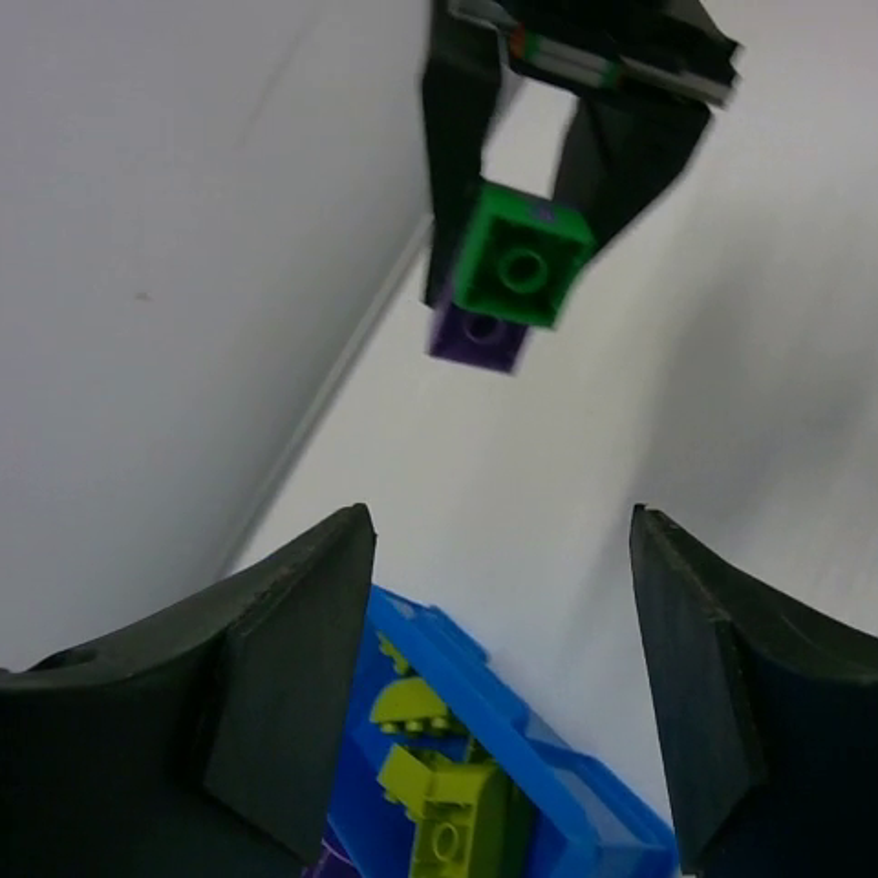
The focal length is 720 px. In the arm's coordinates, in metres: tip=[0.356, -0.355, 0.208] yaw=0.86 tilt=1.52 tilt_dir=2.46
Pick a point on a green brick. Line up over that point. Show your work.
Green brick: pixel (527, 251)
Going straight down, the gripper lands at: (794, 729)
Error right in the image ≈ 0.005 m, ignoring height (the point only appears left of the landing spot because of the viewpoint)
Error up in the image ≈ 0.089 m
Image right, in the arm's axes = (cos(yaw), sin(yaw)) = (cos(0.86), sin(0.86)) = (0.652, 0.758)
Image up, in the arm's axes = (-sin(yaw), cos(yaw)) = (-0.758, 0.652)
Move = error right · image right + error up · image up = 0.005 · (0.652, 0.758) + 0.089 · (-0.758, 0.652) = (-0.064, 0.062) m
Goal = tip + move = (0.356, -0.355) + (-0.064, 0.062) = (0.292, -0.293) m
Length of the move = √((-0.064)² + 0.062²) = 0.089 m
Lined up before the move (within 0.02 m)? 0.089 ≥ 0.02, so no
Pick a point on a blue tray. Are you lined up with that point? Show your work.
Blue tray: pixel (595, 831)
Going straight down, the gripper lands at: (794, 729)
Error right in the image ≈ -0.048 m
Error up in the image ≈ -0.040 m
Image right, in the arm's axes = (cos(yaw), sin(yaw)) = (cos(0.86), sin(0.86)) = (0.652, 0.758)
Image up, in the arm's axes = (-sin(yaw), cos(yaw)) = (-0.758, 0.652)
Move = error right · image right + error up · image up = -0.048 · (0.652, 0.758) + (-0.040) · (-0.758, 0.652) = (-0.001, -0.062) m
Goal = tip + move = (0.356, -0.355) + (-0.001, -0.062) = (0.355, -0.417) m
Length of the move = √((-0.001)² + (-0.062)²) = 0.062 m
Lined up (within 0.02 m)? 0.062 ≥ 0.02, so no
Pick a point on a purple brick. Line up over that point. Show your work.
Purple brick: pixel (474, 339)
Going straight down, the gripper lands at: (794, 729)
Error right in the image ≈ -0.033 m
Error up in the image ≈ 0.097 m
Image right, in the arm's axes = (cos(yaw), sin(yaw)) = (cos(0.86), sin(0.86)) = (0.652, 0.758)
Image up, in the arm's axes = (-sin(yaw), cos(yaw)) = (-0.758, 0.652)
Move = error right · image right + error up · image up = -0.033 · (0.652, 0.758) + 0.097 · (-0.758, 0.652) = (-0.095, 0.038) m
Goal = tip + move = (0.356, -0.355) + (-0.095, 0.038) = (0.261, -0.317) m
Length of the move = √((-0.095)² + 0.038²) = 0.102 m
Lined up before the move (within 0.02 m)? 0.102 ≥ 0.02, so no
